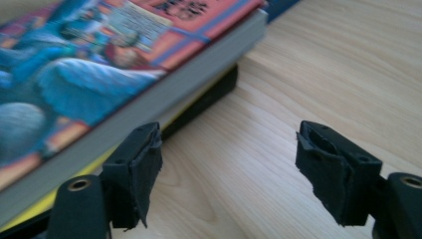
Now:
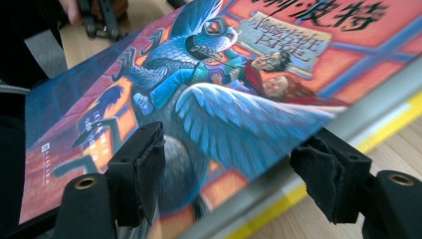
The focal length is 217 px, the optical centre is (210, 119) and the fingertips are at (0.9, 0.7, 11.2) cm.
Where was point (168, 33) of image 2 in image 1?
[44, 20]
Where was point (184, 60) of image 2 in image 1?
[53, 40]
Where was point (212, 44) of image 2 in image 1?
[82, 27]
